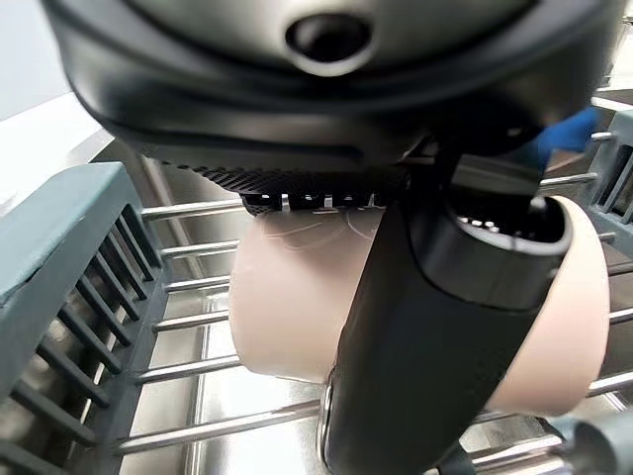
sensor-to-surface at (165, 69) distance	1.9 inches.
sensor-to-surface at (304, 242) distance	4.1 inches.
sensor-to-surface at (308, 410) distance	4.1 inches.
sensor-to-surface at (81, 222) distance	3.4 inches.
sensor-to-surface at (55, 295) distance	3.0 inches.
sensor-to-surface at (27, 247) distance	3.0 inches.
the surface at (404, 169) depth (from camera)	3.0 inches.
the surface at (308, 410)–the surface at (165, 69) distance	4.1 inches.
